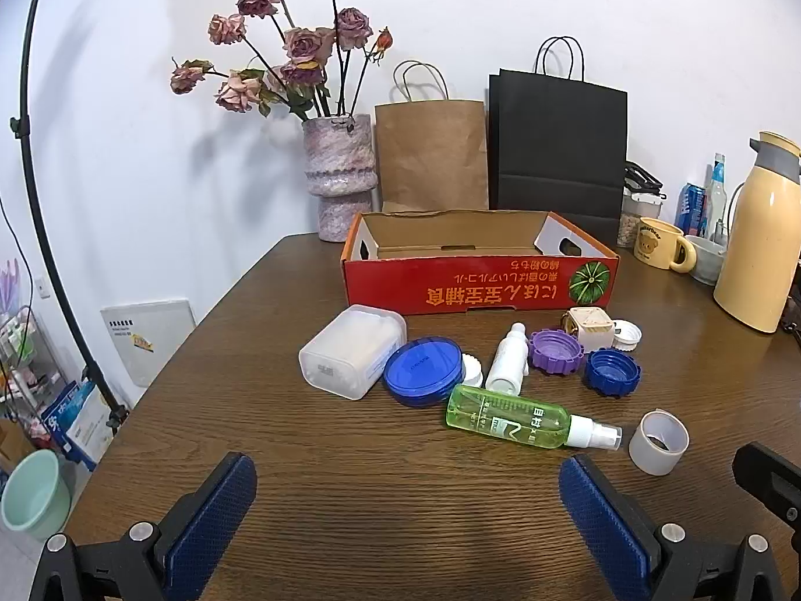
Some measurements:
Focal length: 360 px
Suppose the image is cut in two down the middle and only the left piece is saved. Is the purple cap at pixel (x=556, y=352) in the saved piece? no
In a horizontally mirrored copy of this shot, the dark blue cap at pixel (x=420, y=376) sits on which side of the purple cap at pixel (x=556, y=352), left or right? right
